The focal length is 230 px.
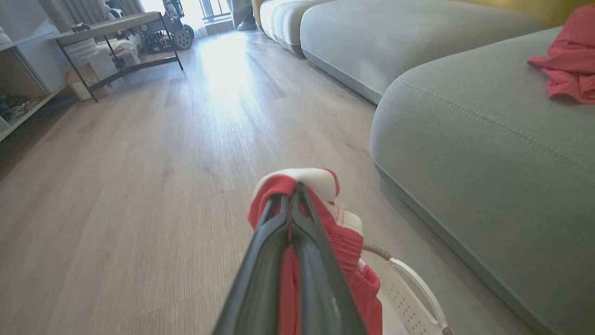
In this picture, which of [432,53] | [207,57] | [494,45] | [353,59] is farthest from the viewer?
[207,57]

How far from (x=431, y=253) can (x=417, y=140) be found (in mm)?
274

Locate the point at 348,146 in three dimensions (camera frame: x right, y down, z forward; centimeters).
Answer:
(20.1, -5.3, 85.9)

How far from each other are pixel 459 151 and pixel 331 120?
2.229ft

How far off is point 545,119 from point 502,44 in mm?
291

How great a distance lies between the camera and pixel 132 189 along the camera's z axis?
0.845m

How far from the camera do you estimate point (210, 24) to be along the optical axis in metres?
3.033

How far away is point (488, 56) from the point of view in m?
0.439

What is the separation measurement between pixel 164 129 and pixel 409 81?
1164 millimetres

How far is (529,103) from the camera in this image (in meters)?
0.319

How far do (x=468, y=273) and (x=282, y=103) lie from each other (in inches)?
40.23

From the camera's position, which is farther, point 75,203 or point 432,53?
point 75,203

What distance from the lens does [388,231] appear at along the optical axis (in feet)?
1.890

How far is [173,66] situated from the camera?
6.956ft

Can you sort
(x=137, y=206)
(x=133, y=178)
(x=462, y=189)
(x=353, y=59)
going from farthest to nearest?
(x=353, y=59) → (x=133, y=178) → (x=137, y=206) → (x=462, y=189)

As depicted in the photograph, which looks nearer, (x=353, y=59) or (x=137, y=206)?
(x=137, y=206)

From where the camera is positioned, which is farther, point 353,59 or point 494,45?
point 353,59

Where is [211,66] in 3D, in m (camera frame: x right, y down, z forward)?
(-0.721, -0.808, 1.944)

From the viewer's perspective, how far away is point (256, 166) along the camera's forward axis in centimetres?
84.6

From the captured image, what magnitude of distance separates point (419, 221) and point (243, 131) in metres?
0.783

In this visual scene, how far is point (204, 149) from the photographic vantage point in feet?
3.230

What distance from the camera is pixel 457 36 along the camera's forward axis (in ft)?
2.239

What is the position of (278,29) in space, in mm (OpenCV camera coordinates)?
(-138, -1090, 1875)
